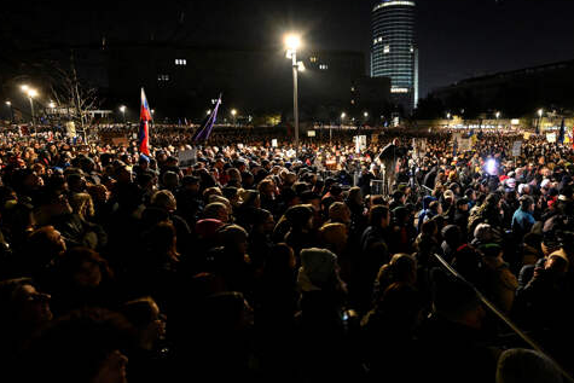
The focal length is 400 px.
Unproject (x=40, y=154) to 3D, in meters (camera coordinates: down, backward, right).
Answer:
(-1.24, -14.11, -8.17)

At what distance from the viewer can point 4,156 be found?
1406 cm

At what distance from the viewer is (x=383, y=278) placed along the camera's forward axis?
3.35 metres

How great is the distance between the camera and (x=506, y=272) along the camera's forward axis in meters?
3.79

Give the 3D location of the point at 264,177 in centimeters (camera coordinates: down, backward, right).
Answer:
(-32, -901, -49)

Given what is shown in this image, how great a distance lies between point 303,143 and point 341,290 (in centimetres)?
2742

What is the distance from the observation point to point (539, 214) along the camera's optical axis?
8390 millimetres

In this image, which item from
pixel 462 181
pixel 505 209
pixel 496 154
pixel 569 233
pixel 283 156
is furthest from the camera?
pixel 496 154

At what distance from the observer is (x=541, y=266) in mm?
3823

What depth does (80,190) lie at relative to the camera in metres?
6.25

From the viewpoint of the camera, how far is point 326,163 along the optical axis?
16.2 m

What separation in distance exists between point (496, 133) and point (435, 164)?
1551 inches

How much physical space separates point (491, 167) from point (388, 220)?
970cm

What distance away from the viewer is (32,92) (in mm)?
2411

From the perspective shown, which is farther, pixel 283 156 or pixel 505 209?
pixel 283 156

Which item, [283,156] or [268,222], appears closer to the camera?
[268,222]

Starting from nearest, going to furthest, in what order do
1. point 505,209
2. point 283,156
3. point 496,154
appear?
point 505,209
point 283,156
point 496,154

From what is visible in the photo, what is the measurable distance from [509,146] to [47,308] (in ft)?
107

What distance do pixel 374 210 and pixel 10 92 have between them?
12.0 ft

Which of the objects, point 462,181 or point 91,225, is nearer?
point 91,225

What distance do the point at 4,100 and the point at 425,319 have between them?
3190 mm

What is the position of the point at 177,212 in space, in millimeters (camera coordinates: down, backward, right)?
(305, -6044, -1603)

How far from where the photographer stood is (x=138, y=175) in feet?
23.9
